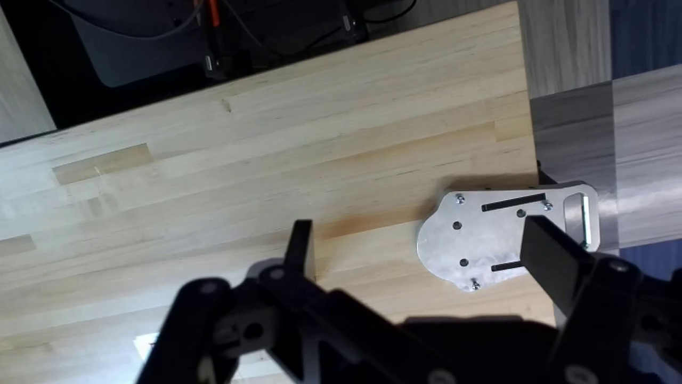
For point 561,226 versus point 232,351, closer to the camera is point 232,351.
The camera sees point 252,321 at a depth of 0.12 m.
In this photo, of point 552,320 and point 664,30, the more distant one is point 664,30.
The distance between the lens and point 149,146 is 0.64 m.
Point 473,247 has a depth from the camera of 0.64 m.
